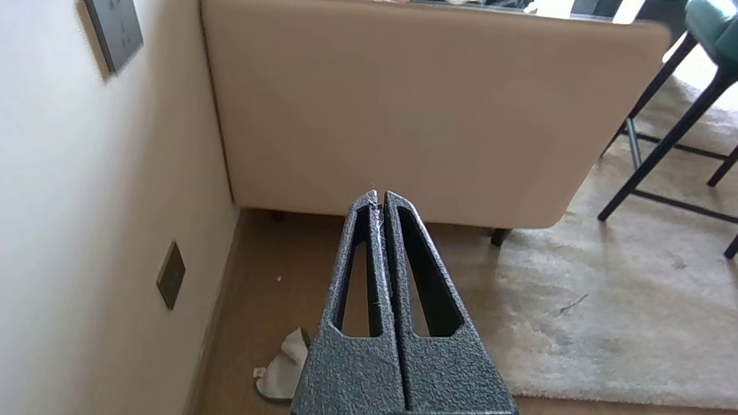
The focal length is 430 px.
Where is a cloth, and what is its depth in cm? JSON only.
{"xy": [284, 370], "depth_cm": 91.3}
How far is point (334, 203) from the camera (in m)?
1.06
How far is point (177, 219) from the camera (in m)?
0.69
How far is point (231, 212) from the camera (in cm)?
106.1
